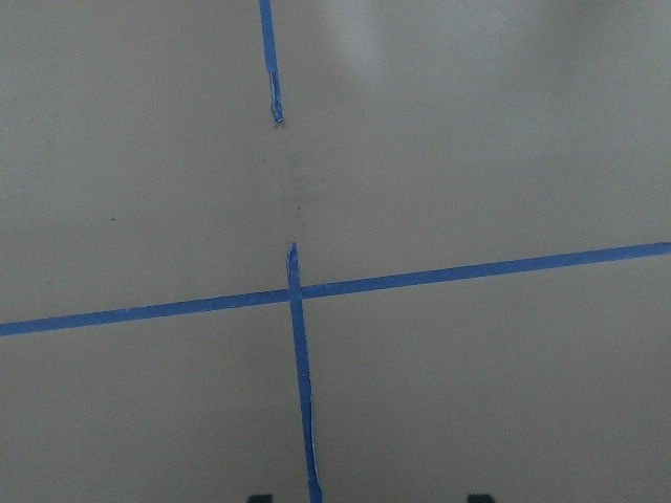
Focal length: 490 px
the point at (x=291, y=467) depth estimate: 36 centimetres
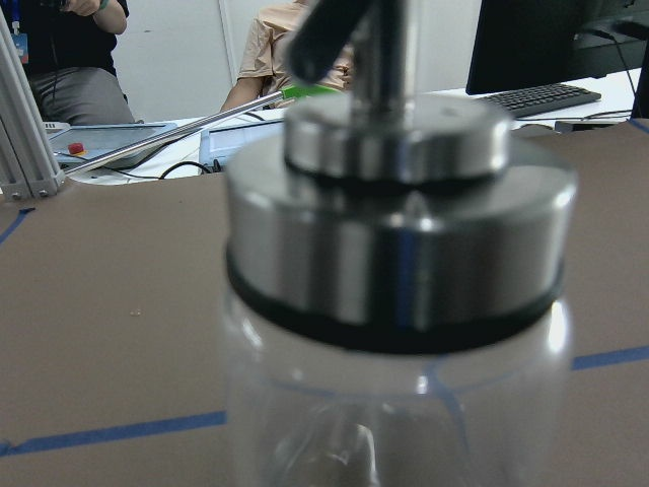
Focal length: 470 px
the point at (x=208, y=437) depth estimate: 27 centimetres
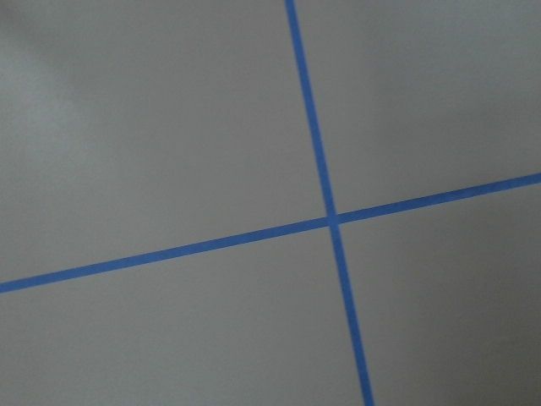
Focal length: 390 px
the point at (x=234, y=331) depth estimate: 40 centimetres
